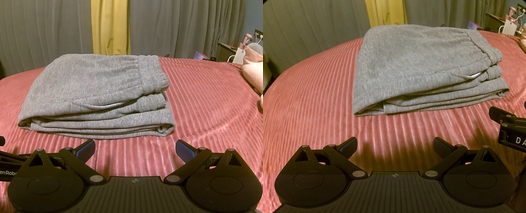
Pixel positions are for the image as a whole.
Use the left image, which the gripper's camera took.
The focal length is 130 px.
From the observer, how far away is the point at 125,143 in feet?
0.687

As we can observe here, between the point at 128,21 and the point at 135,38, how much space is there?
192 mm

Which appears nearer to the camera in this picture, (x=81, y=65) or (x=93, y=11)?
(x=81, y=65)

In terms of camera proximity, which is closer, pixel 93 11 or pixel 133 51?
pixel 93 11

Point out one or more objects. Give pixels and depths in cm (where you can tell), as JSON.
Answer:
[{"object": "bedspread", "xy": [211, 105], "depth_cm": 29.1}, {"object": "dark nightstand", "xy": [226, 51], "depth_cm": 115.1}, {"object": "pale pink soft toy", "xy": [258, 78]}, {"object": "yellow panel", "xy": [110, 22]}, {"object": "pants", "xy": [96, 95]}]

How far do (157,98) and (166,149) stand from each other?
3.54 inches

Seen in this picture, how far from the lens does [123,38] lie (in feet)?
3.504

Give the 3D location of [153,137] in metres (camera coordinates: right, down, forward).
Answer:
(0.038, 0.054, 0.217)

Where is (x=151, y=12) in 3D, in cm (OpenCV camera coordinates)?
(18.0, -86.9, 94.6)

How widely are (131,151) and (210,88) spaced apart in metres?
0.330

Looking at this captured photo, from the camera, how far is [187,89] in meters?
0.344

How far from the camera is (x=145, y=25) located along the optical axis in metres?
1.032

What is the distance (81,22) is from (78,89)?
0.976 m

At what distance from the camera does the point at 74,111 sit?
0.197 m

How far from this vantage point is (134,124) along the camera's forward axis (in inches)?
8.06

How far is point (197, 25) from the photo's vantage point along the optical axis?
1.058 metres

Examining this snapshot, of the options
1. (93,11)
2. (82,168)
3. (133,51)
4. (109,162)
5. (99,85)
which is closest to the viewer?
(82,168)

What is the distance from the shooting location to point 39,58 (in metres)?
0.943
